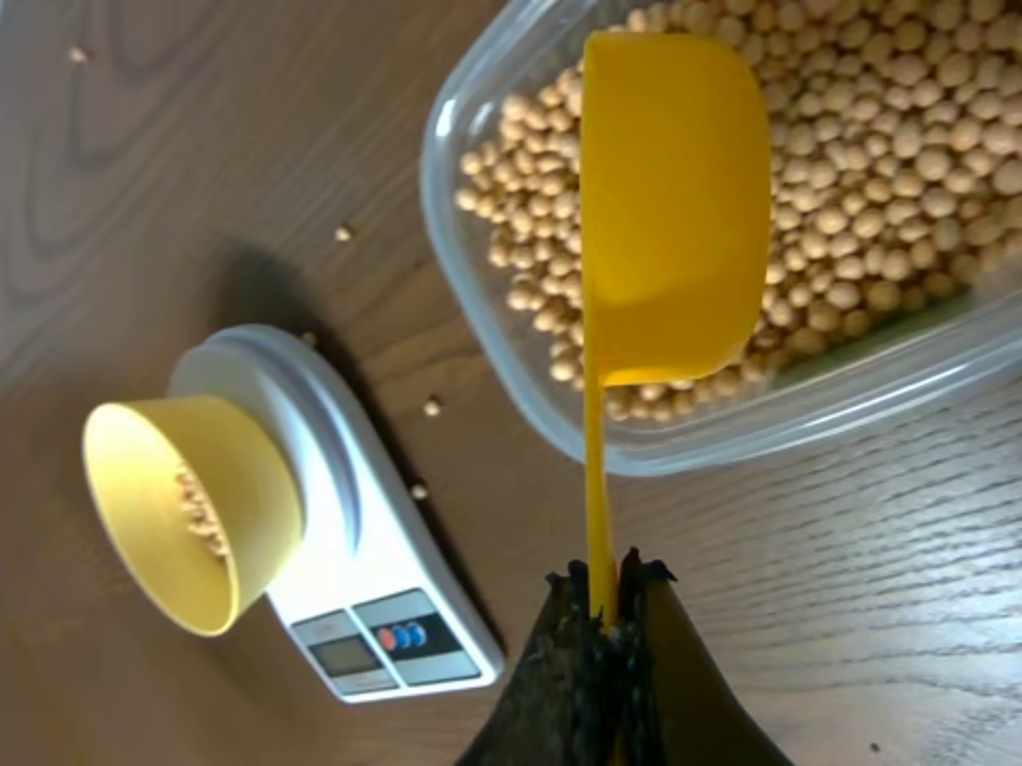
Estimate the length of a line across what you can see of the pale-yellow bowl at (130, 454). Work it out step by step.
Real span ≈ 10.0 cm
Edge pixels: (141, 402), (254, 600)
Apparent span = sqrt((254 - 141)^2 + (600 - 402)^2) = 228 px
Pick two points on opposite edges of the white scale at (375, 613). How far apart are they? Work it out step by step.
Real span ≈ 21.7 cm
Edge pixels: (218, 332), (423, 693)
Apparent span = sqrt((423 - 218)^2 + (693 - 332)^2) = 415 px
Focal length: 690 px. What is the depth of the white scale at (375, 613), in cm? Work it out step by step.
Distance from the camera = focal length * real span / apparent span = 690 * 21.7 / 415 = 36.1 cm
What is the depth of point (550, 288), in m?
0.190
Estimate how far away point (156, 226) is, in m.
0.399
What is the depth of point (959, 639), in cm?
22.2
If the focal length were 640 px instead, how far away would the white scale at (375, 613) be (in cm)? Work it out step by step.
Distance from the camera = focal length * real span / apparent span = 640 * 21.7 / 415 = 33.5 cm
